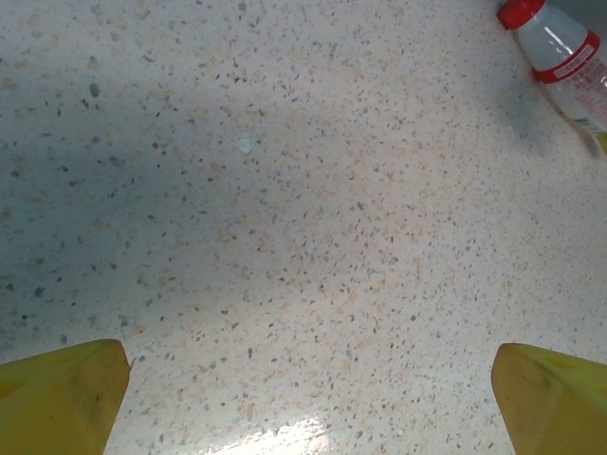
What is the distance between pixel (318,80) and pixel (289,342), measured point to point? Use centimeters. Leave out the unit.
13.8
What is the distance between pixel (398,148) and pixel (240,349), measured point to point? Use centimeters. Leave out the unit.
14.9
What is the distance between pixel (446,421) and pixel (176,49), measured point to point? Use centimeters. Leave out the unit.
24.9
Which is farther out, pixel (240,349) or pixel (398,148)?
pixel (398,148)
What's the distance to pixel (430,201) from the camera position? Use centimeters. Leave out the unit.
23.6
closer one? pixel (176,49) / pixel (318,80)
pixel (176,49)
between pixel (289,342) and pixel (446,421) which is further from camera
pixel (446,421)
